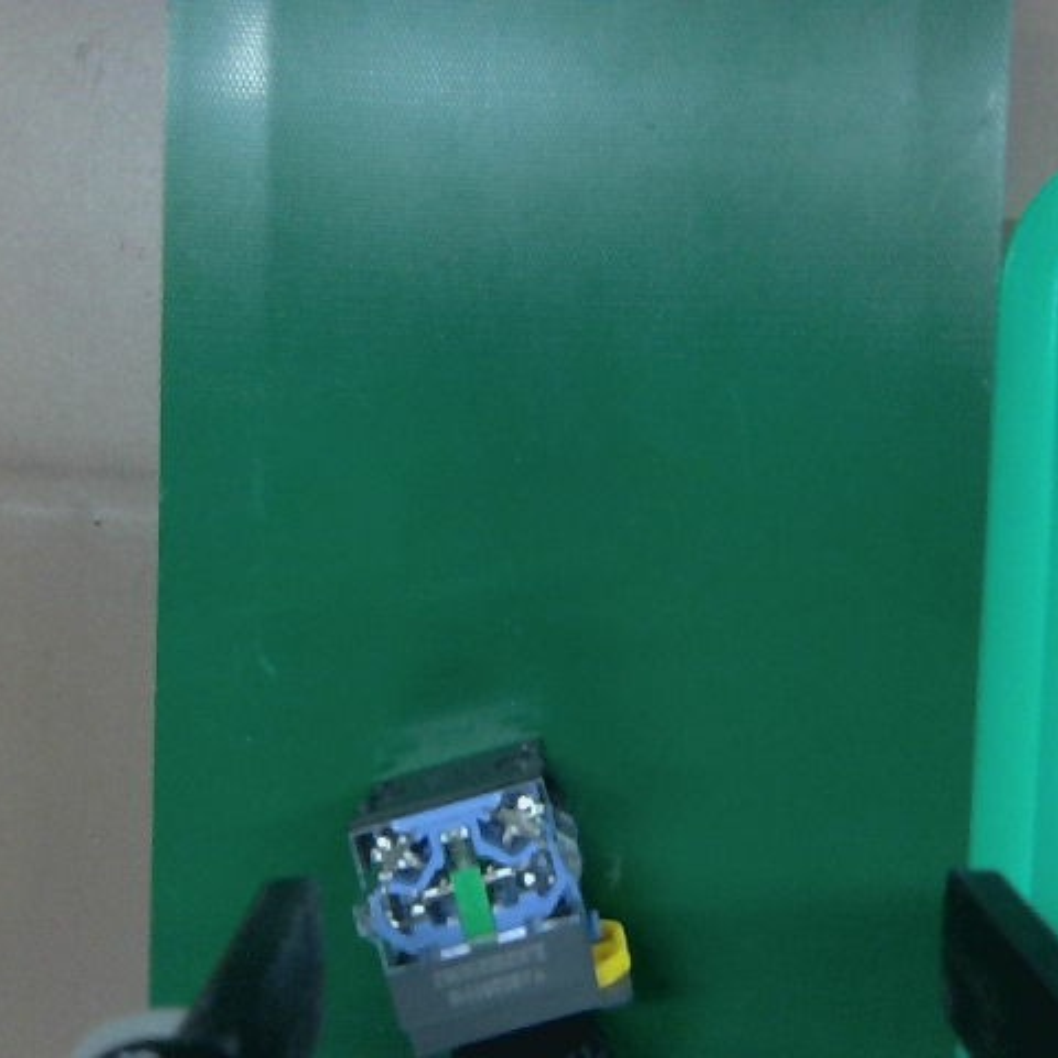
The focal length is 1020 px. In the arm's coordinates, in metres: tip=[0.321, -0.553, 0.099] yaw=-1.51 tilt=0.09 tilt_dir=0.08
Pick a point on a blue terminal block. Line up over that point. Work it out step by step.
Blue terminal block: pixel (481, 924)
Going straight down, the gripper lands at: (619, 855)
Offset right in the picture ≈ -0.024 m
Offset up in the picture ≈ -0.005 m
Picture right, in the arm's axes = (cos(yaw), sin(yaw)) = (cos(-1.51), sin(-1.51)) = (0.061, -0.998)
Picture up, in the arm's axes = (-sin(yaw), cos(yaw)) = (0.998, 0.061)
Move = offset right × picture right + offset up × picture up = -0.024 × (0.061, -0.998) + (-0.005) × (0.998, 0.061) = (-0.006, 0.024) m
Goal = tip + move = (0.321, -0.553) + (-0.006, 0.024) = (0.315, -0.529) m
Distance to move = √((-0.006)² + 0.024²) = 0.025 m
Lined up before moving (within 0.02 m)? 0.025 ≥ 0.02, so no
